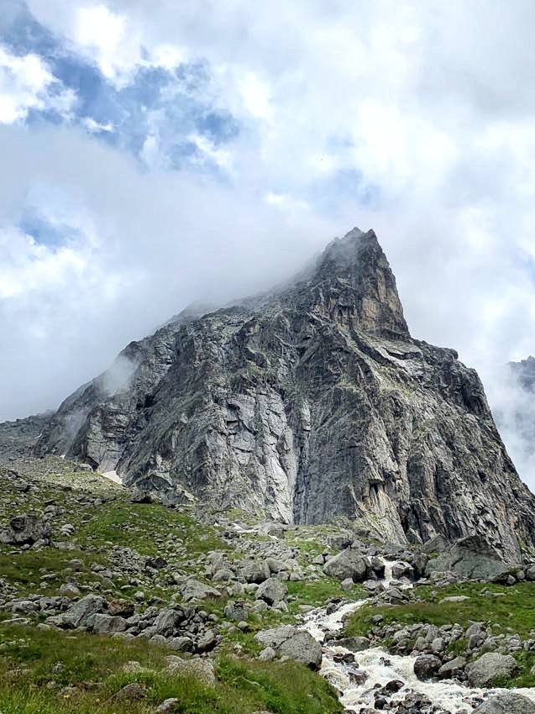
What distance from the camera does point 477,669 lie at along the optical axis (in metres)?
23.7

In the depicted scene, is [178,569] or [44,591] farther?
[178,569]

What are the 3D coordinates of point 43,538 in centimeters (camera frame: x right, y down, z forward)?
(-1895, 1573, 4914)

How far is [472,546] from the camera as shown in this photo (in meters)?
53.1

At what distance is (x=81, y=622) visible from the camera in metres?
28.7

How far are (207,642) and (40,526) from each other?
2982 centimetres

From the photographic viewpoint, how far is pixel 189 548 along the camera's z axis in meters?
56.4

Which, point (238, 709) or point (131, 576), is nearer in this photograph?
point (238, 709)

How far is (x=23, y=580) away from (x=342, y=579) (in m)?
26.7

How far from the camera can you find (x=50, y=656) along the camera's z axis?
807 inches

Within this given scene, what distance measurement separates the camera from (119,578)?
40.2 meters

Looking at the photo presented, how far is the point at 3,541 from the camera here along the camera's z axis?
46.8m

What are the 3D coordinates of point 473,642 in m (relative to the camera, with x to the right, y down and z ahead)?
(10.50, 14.66, 27.42)

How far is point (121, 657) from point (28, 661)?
310 cm

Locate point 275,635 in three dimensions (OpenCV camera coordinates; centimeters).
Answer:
(43, 1495, 2936)

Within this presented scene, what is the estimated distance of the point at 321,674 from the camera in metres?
26.0

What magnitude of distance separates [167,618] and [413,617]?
15036 mm

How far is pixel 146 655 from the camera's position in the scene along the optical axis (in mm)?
21425

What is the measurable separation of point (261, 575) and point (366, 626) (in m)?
14.8

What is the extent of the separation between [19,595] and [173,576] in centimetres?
1311

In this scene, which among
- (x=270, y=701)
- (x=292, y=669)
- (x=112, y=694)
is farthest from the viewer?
(x=292, y=669)

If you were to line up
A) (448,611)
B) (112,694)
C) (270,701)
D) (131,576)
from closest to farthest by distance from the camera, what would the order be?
(112,694) → (270,701) → (448,611) → (131,576)

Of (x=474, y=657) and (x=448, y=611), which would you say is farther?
(x=448, y=611)
